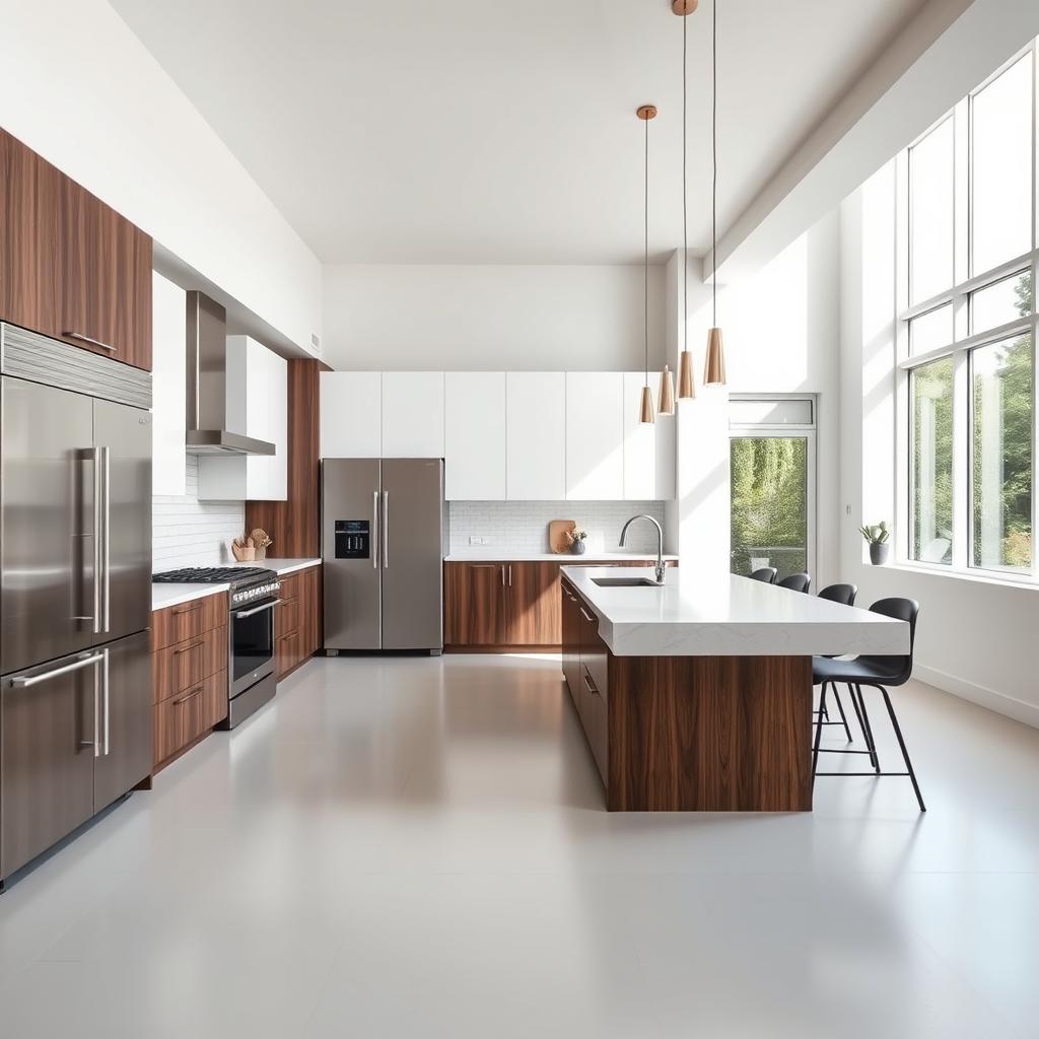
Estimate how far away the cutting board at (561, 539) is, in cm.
702.0
